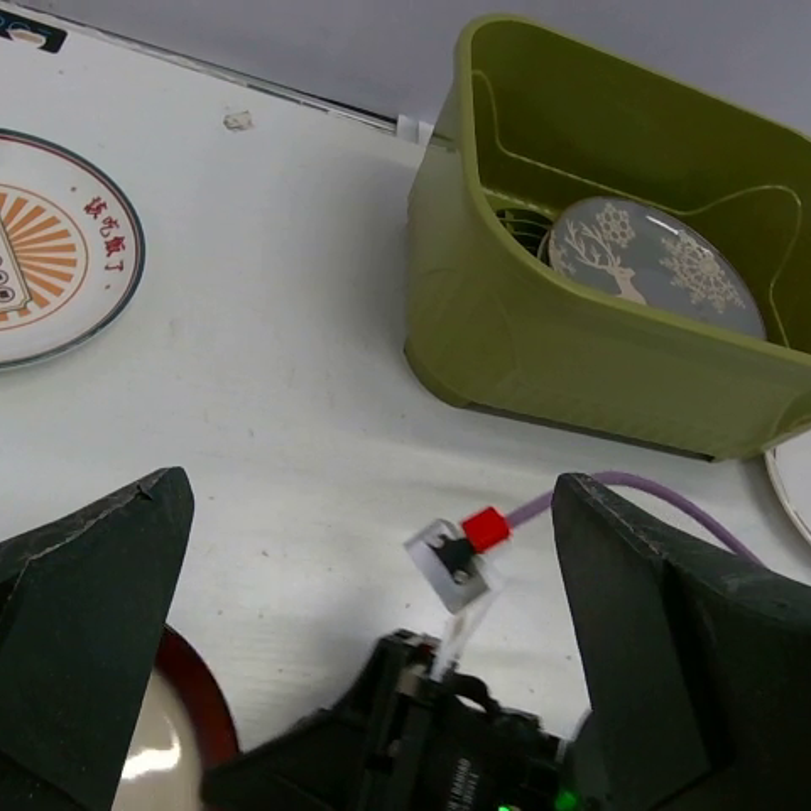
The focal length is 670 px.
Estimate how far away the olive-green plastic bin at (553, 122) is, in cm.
56.1
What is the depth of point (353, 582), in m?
0.412
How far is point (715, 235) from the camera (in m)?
0.648
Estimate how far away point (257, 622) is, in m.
0.381
